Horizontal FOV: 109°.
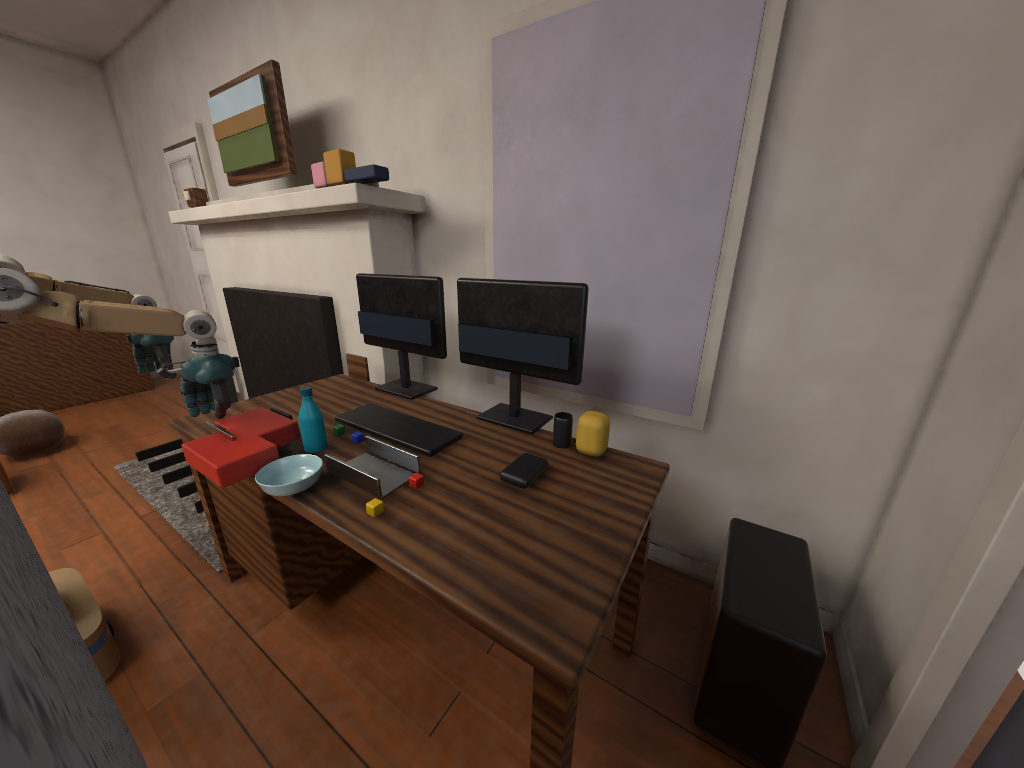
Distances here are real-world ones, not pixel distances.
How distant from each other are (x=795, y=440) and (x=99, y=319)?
2.046 metres

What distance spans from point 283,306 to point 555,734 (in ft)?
7.676

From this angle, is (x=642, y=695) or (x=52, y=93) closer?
(x=642, y=695)

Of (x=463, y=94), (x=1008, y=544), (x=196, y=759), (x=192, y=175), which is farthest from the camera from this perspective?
(x=192, y=175)

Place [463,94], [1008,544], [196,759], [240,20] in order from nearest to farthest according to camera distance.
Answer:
[1008,544]
[196,759]
[463,94]
[240,20]

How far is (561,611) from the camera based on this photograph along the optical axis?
2.051 ft

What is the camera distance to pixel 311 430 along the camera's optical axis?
1.096 metres

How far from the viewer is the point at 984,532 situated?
0.705 meters

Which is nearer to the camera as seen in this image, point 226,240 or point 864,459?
point 864,459

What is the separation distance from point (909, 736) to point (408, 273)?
230.8 cm

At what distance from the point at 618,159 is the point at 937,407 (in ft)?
3.927

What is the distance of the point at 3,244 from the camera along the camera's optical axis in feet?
10.378

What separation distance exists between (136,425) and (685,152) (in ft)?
13.680

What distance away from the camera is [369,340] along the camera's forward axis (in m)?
1.684

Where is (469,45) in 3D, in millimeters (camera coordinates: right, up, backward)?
(-174, 1390, -1508)

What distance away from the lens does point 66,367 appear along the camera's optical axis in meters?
3.260

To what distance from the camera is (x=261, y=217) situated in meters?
2.131

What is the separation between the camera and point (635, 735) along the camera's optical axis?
1.066 m

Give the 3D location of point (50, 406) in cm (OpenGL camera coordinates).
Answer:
(-405.0, -19.7, -322.3)

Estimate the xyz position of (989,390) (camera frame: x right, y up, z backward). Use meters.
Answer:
(1.072, -0.015, -0.825)

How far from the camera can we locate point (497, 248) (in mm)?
1631

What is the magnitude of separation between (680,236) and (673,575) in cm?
139.2

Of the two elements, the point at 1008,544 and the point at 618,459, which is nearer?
the point at 1008,544
